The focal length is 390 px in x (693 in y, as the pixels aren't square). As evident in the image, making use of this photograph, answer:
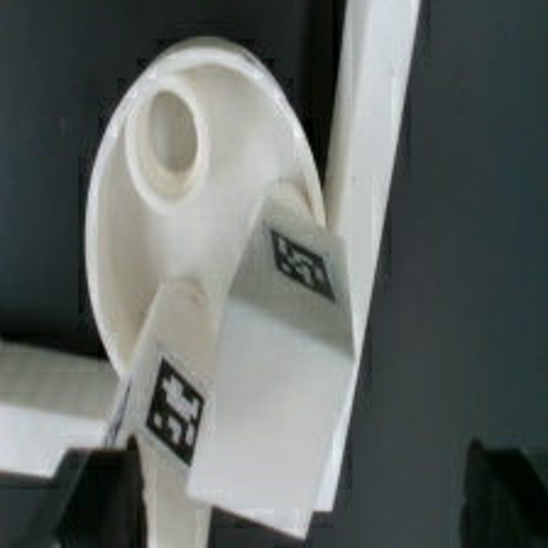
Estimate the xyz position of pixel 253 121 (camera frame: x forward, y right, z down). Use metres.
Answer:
(0.175, -0.011, -0.038)

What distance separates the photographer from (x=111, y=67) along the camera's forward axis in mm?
172

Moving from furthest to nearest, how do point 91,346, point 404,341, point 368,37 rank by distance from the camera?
1. point 404,341
2. point 91,346
3. point 368,37

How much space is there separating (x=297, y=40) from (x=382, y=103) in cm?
4.5

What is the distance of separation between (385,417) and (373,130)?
0.11 m

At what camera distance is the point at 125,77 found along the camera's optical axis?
0.568 ft

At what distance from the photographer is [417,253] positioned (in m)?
0.21

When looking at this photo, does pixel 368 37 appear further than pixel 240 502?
Yes

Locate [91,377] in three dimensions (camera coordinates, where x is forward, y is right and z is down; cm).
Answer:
(19.3, -9.2, 3.0)

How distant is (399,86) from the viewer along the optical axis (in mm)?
158

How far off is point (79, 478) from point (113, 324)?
4.16 inches

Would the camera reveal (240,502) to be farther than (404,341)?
No

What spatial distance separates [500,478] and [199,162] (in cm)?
12.3

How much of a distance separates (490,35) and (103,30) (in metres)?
0.18

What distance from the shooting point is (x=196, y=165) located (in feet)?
0.53

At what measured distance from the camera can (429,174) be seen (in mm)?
202

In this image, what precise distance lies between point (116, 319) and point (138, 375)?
0.139ft

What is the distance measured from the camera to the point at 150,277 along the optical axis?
18.4 cm

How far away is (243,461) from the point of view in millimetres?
104

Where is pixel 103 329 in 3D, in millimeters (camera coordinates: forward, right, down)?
(166, -74, 14)

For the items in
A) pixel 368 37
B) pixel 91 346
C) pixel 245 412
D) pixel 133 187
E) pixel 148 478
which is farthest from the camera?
pixel 91 346

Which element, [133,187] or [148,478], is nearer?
[148,478]

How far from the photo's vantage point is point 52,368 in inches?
7.52
